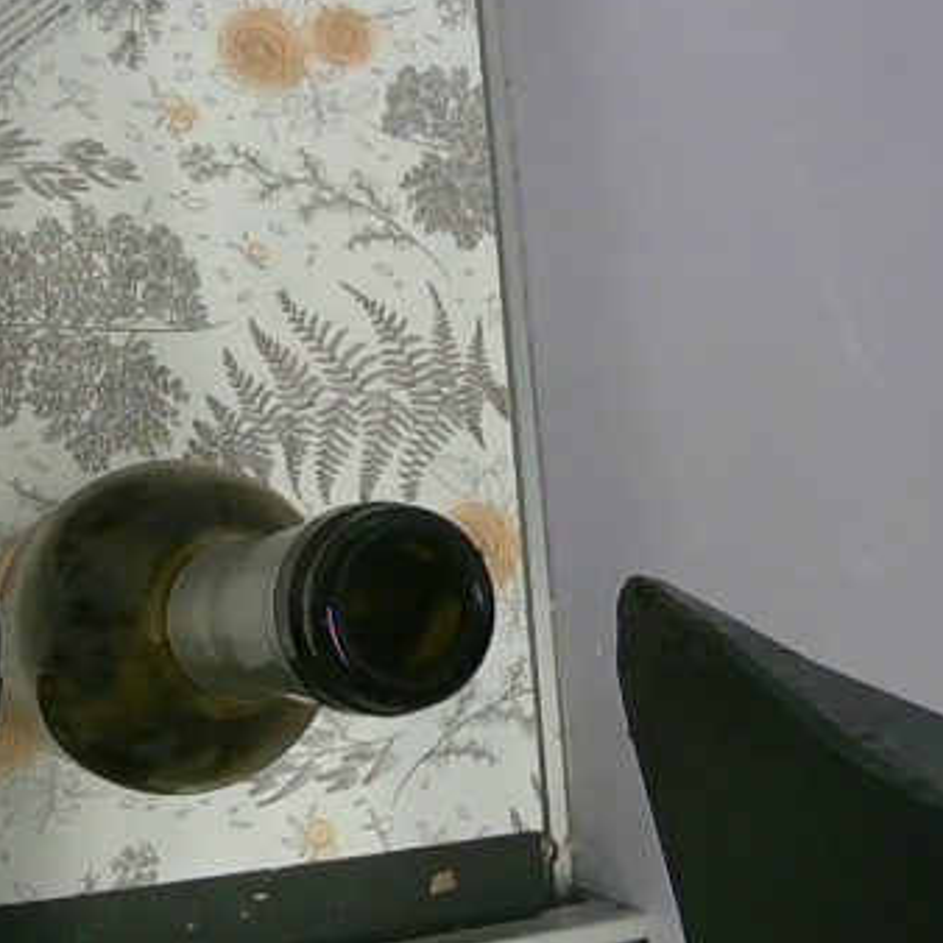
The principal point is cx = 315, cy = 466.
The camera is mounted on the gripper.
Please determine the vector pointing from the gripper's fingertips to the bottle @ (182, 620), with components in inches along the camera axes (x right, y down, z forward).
-0.8, 0.3, 1.6
